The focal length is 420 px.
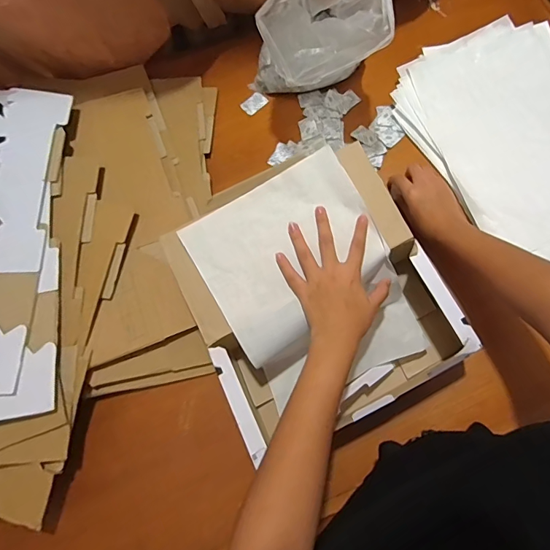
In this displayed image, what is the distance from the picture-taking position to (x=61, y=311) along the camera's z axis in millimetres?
592

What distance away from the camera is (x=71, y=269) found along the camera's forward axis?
0.603m

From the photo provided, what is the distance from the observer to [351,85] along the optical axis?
66.5 centimetres

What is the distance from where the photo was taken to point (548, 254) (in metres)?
0.525

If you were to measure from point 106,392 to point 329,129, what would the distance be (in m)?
0.493

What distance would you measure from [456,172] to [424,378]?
1.033 feet

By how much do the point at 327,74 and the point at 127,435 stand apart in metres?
0.539

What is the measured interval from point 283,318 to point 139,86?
0.474 m

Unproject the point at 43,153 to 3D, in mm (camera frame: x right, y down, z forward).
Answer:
(-318, -175, 632)

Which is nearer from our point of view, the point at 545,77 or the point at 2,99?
the point at 545,77

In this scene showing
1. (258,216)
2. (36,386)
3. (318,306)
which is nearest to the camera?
(318,306)

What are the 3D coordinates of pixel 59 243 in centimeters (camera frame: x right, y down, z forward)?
(-28.0, -4.6, 61.0)

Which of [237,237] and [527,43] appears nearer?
[237,237]

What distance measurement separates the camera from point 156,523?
59.7 centimetres

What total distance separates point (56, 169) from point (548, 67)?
76.1 centimetres

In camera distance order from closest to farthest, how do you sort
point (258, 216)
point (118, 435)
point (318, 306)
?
point (318, 306) → point (258, 216) → point (118, 435)

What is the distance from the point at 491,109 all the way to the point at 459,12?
215 mm

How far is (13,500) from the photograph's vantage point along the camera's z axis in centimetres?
58.1

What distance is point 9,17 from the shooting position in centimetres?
60.5

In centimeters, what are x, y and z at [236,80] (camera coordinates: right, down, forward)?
(-6.2, -33.9, 71.3)

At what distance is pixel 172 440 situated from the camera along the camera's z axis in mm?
611

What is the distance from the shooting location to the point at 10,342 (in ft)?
1.891

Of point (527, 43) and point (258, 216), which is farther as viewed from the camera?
point (527, 43)
